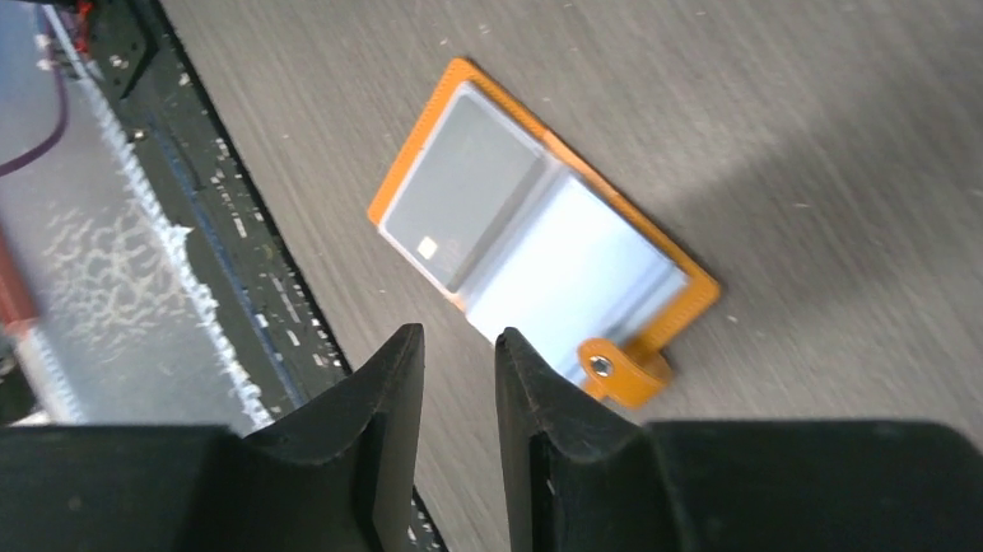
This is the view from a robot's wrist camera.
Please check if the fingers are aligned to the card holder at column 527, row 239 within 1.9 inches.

No

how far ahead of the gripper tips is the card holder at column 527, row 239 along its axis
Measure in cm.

9.3 centimetres

